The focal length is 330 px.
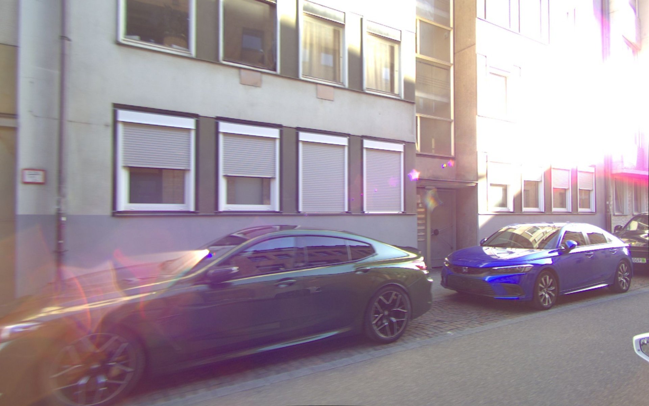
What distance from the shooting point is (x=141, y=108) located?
5.53 meters

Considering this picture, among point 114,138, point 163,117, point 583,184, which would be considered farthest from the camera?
point 583,184

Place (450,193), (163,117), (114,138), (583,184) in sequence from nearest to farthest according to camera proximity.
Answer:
(114,138), (163,117), (450,193), (583,184)

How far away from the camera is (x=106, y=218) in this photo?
209 inches

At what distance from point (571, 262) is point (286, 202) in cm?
537

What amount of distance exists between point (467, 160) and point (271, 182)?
6082 millimetres

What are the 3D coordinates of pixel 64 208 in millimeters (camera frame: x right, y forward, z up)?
(-3987, 5045, -44)

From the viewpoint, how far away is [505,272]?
5.49 meters

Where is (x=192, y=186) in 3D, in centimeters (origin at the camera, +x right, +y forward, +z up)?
(-241, 597, 33)

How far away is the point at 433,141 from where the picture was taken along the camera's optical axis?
424 inches

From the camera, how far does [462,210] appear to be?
9.85m

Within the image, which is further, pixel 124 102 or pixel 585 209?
pixel 585 209

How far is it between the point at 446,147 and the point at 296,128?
5487 mm

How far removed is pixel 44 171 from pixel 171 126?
74.9 inches

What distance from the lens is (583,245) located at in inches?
251

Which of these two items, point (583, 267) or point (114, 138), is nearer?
point (114, 138)

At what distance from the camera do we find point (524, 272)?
535 centimetres

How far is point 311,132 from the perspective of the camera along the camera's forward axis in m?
7.04

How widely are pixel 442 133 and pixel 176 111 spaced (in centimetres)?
784

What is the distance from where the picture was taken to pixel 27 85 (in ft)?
15.9

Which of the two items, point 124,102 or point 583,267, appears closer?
point 124,102

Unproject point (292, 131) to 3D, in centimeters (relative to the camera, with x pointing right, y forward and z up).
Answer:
(-72, 686, 146)

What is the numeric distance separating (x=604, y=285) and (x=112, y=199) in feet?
31.8
